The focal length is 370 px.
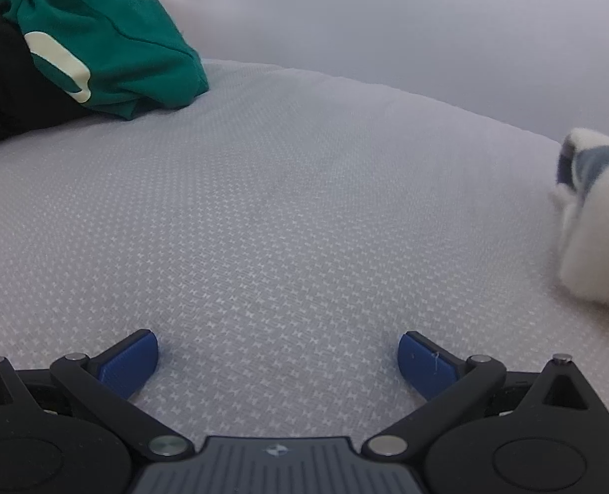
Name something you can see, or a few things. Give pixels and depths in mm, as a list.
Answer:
- grey bed (269, 215): 219 mm
- green garment (106, 66): 330 mm

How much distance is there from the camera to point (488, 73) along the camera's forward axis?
1.16 m

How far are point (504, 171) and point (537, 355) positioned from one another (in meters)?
0.23

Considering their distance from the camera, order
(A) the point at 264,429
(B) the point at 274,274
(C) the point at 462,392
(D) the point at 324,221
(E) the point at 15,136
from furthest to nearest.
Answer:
(E) the point at 15,136 → (D) the point at 324,221 → (B) the point at 274,274 → (A) the point at 264,429 → (C) the point at 462,392

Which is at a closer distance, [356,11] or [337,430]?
[337,430]

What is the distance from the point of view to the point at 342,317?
16.0 centimetres

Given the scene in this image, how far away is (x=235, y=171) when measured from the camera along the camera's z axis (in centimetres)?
26.1

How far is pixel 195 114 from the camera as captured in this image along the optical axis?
0.36 meters

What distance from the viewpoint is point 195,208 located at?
0.22m

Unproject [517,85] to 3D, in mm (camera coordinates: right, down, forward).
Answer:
(812, -604, 1140)

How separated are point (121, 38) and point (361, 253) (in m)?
0.40

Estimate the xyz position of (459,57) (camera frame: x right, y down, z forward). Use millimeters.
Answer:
(590, -706, 1176)

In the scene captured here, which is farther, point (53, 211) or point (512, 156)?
point (512, 156)

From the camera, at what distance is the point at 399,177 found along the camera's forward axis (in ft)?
0.91

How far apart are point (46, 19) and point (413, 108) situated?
45.8 cm

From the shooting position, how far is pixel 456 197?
0.26 meters

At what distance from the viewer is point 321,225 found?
21.5 centimetres

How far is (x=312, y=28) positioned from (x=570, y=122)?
1.09m
